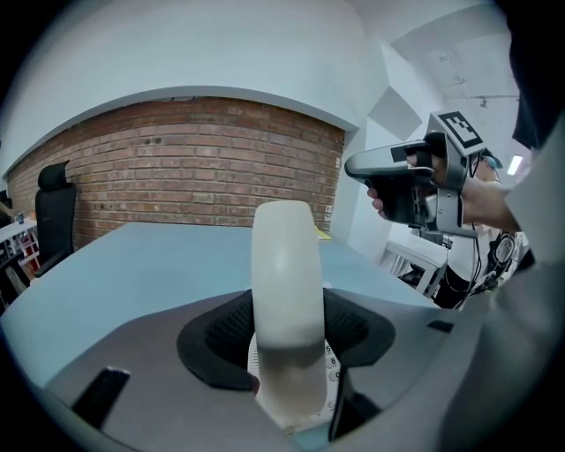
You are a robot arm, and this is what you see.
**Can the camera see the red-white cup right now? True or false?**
False

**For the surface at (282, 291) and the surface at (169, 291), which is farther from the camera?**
For the surface at (282, 291) versus the surface at (169, 291), the deeper object is the surface at (169, 291).

